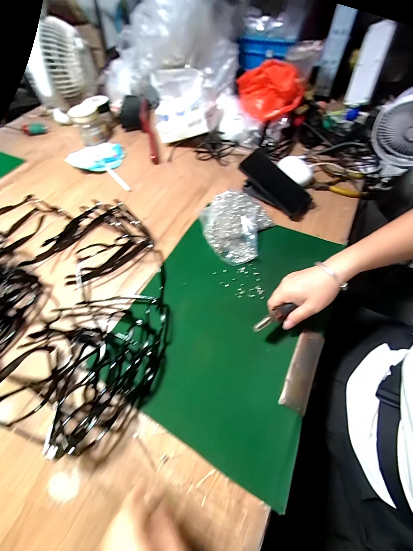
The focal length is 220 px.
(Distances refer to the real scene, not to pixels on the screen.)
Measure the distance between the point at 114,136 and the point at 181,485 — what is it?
0.89 m

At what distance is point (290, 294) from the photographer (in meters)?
0.32

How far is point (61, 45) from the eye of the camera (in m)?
0.66

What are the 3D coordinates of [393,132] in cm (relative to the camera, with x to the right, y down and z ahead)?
(43.8, -33.6, 51.2)

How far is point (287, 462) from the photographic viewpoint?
270mm

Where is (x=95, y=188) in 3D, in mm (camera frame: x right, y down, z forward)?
(-307, -239, 602)

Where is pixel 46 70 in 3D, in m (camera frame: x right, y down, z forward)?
(-0.486, -0.621, 0.661)

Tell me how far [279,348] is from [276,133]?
2.041 feet

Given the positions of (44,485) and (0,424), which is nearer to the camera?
(44,485)

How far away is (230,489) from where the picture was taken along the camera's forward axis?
0.27 m

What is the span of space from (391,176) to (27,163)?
3.331 feet

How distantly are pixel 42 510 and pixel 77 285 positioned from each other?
309mm

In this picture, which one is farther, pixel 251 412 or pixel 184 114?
pixel 184 114

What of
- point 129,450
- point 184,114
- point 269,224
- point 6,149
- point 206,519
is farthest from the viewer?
point 6,149

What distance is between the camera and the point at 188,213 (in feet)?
1.71

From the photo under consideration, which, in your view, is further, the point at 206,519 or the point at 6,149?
the point at 6,149

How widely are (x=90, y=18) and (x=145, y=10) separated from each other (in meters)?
0.88

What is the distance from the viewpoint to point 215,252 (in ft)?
1.45

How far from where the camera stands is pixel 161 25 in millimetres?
619

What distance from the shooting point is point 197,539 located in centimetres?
24.8

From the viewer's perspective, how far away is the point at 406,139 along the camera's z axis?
49.8 cm

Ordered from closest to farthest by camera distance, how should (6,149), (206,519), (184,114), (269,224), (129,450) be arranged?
(206,519) → (129,450) → (269,224) → (184,114) → (6,149)

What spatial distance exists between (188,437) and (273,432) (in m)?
0.11
